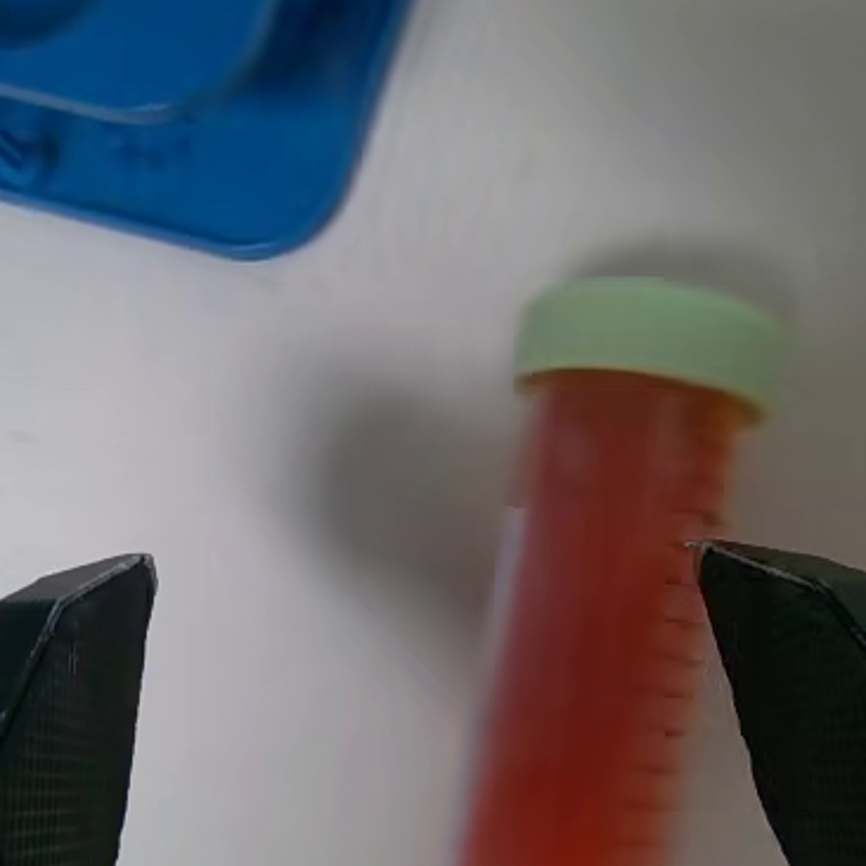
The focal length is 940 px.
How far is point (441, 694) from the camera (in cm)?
13.8
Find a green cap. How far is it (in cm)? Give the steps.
Pixel: (654, 327)
Opposite edges: (523, 322), (781, 355)
Size in the image = sqrt((781 - 523)^2 + (355 - 322)^2) = 260 px
Real size: about 3.2 cm
Distance from the camera = focal length * real size / size in the image = 940 * 3.2 / 260 = 11.6 cm
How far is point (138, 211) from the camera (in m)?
0.15
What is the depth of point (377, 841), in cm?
13.7
